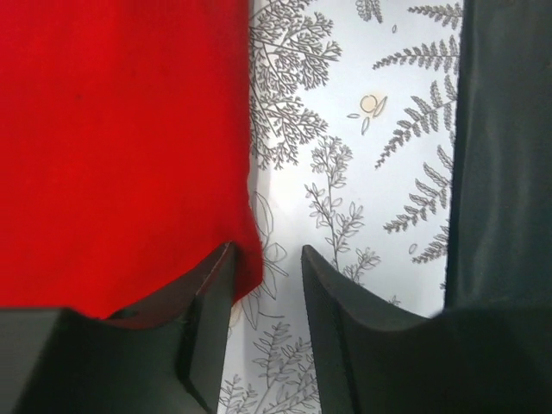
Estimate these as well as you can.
Is the spot at <177, 299> set back farther from the camera than the shirt near <122, 139>? no
Calculate the distance from the shirt near <122, 139> to the spot at <312, 187>. I need it in metres. Digits only. 0.085
How much distance lies between the spot at <177, 299> and the spot at <424, 51>, point to point? I need it in metres. Digits only. 0.143
In three-dimensional space, how far apart are the spot at <256, 325> and the spot at <386, 116>? I need it in metres. Digits only. 0.112
From the camera, how far is the spot at <256, 325>? I need it in metres. Digits only. 0.159
distance the spot at <276, 373> and the spot at <468, 212>
I need it in metres. Digits only. 0.116
What's the range from the camera to the spot at <468, 212>? I need it in metres. Digits only. 0.151
